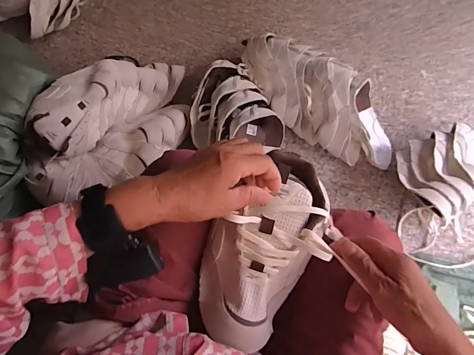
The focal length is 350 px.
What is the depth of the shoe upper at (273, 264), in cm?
41.7
